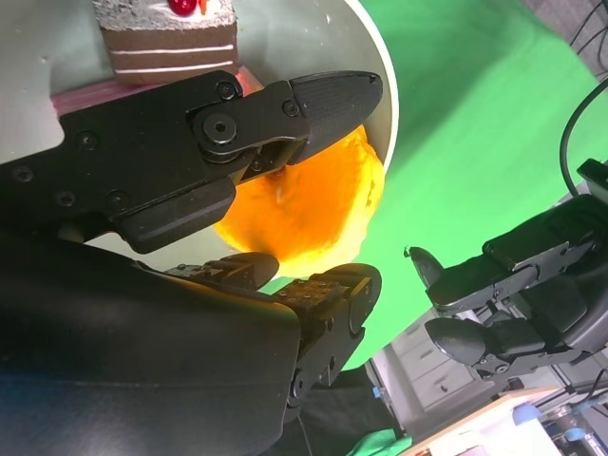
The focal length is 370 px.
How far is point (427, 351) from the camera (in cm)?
226.0
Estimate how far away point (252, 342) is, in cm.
6.8
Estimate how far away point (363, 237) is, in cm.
19.6
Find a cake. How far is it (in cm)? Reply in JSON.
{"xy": [171, 43], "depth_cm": 17.3}
